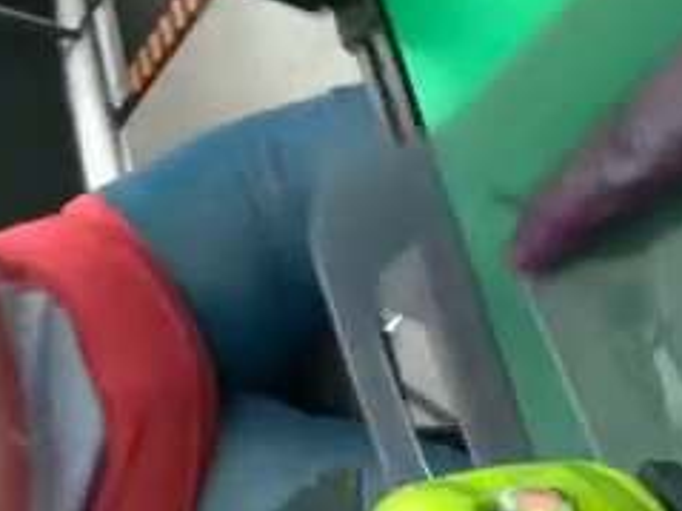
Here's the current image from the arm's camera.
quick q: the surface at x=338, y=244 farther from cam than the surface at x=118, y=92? nope
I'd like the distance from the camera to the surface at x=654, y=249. approx. 28.9 cm
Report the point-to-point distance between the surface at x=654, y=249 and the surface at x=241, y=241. approx. 55.0 cm
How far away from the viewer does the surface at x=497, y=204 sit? approx. 30.7 cm
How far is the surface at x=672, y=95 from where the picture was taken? approx. 24.4 cm
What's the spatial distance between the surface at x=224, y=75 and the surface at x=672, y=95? approx. 242.3 cm
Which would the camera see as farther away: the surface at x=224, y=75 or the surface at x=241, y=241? the surface at x=224, y=75
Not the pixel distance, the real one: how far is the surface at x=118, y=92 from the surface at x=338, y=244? approx. 313.9 cm
